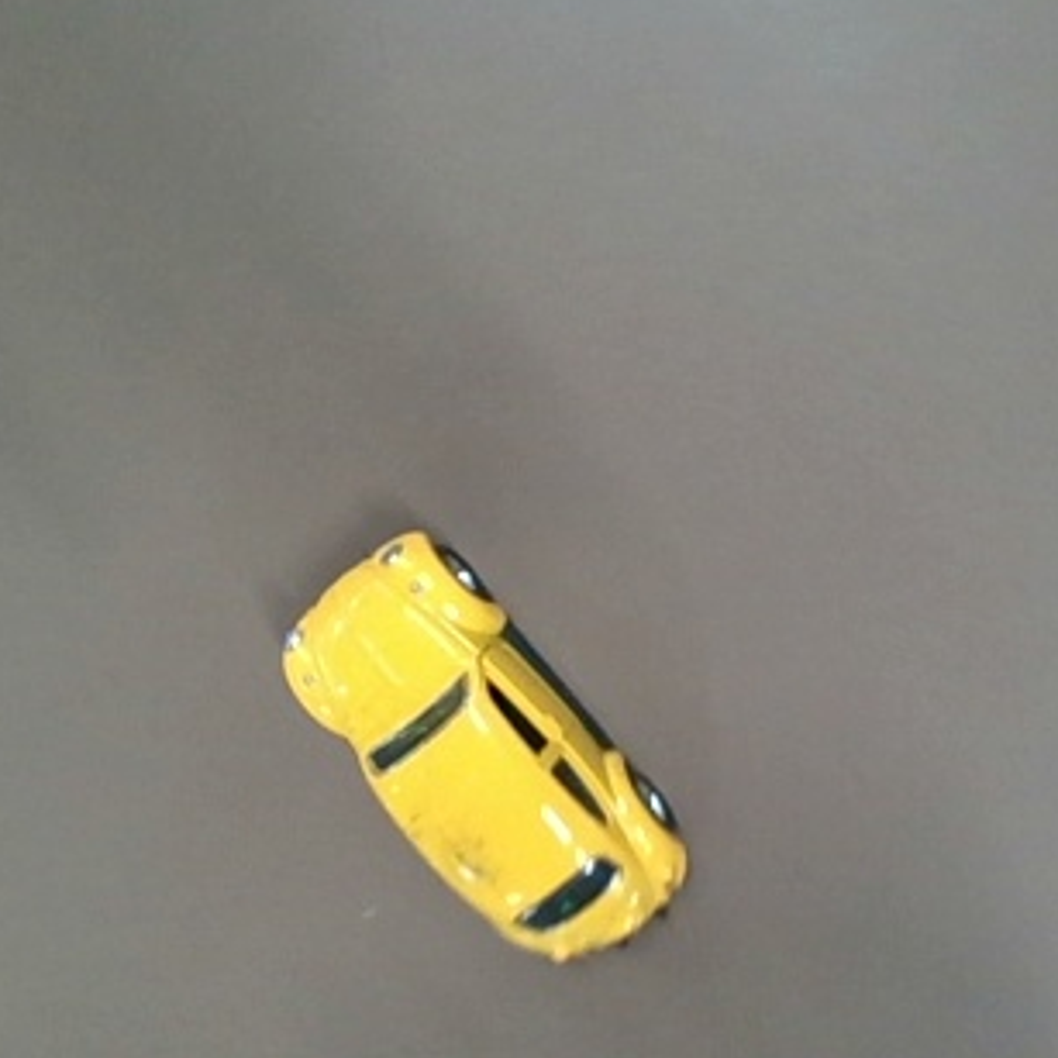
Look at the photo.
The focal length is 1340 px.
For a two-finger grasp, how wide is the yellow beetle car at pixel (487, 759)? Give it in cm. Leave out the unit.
4.9
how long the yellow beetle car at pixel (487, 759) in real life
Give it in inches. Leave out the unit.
4.0
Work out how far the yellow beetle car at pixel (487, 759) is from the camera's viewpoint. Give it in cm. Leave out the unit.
28.7
